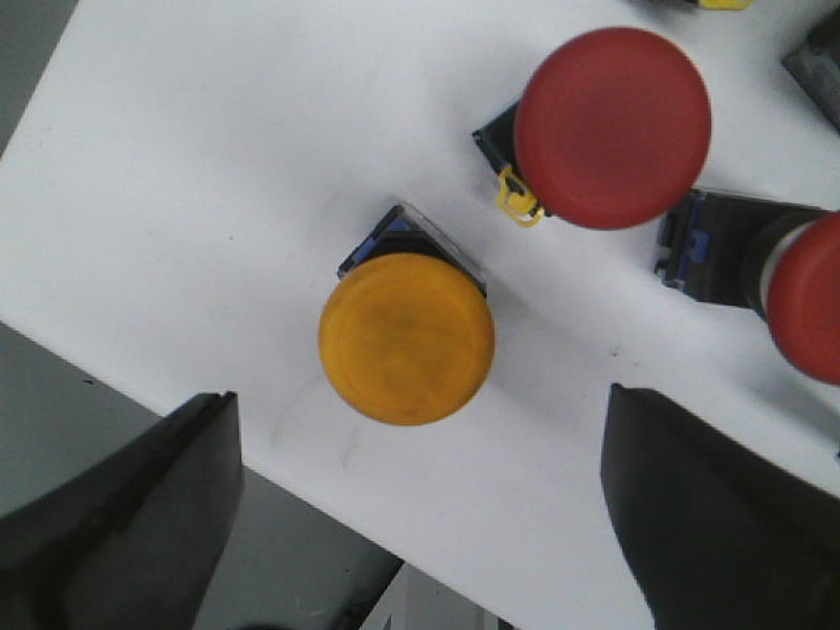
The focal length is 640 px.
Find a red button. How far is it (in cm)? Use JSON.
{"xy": [613, 114], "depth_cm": 12.4}
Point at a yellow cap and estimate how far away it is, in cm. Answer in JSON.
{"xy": [407, 335], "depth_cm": 13.6}
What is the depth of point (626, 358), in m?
0.215
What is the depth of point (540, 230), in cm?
20.6
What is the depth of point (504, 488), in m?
0.226
